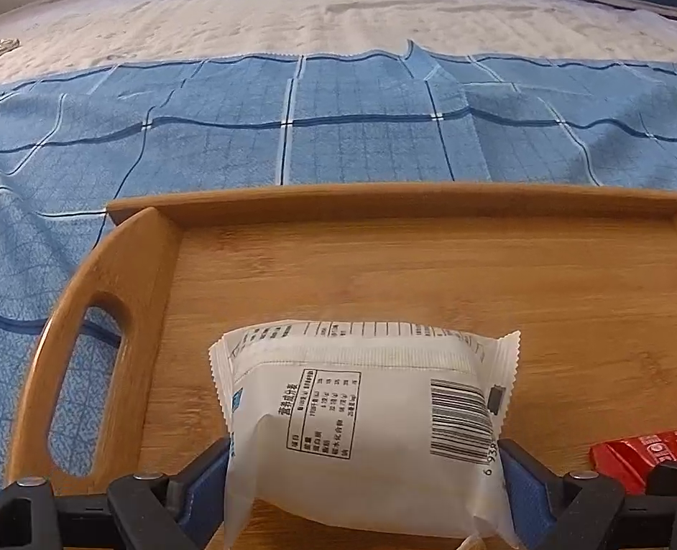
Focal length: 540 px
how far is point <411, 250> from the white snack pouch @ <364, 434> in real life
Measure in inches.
approximately 5.8 inches
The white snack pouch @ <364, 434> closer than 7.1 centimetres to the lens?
no
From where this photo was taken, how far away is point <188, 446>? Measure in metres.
approximately 0.179 metres
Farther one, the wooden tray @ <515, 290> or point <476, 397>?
the wooden tray @ <515, 290>
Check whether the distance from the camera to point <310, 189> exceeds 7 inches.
yes
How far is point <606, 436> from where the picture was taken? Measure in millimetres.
approximately 178 millimetres
